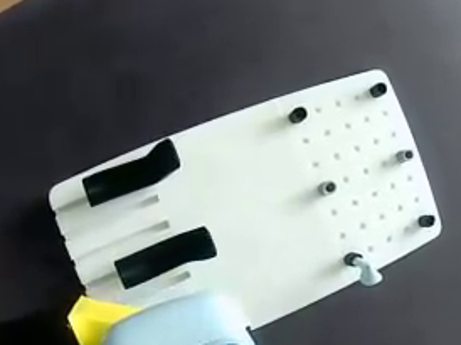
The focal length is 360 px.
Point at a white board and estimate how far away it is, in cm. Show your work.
Position in the image: (249, 179)
Edges: (212, 121), (288, 314)
Apparent size = sqrt((288 - 212)^2 + (314 - 121)^2) = 207 px
True size: about 15.8 cm
Depth = focal length * true size / apparent size = 360 * 15.8 / 207 = 27.5 cm
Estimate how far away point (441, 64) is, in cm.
29.8
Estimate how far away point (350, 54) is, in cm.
28.2
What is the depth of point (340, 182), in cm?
27.4
